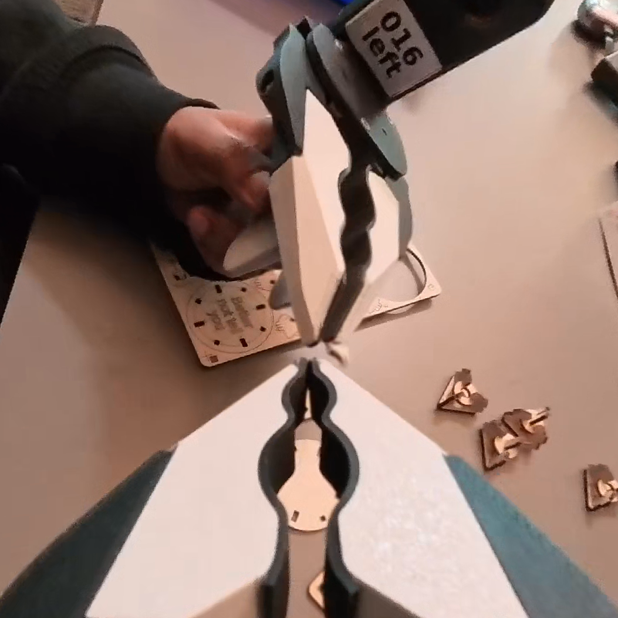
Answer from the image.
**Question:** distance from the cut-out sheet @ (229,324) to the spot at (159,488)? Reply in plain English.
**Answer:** Roughly 21.9cm in a straight line.

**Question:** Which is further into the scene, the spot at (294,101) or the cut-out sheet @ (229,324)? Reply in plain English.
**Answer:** The cut-out sheet @ (229,324) is the more distant one.

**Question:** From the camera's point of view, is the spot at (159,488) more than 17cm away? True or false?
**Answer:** false

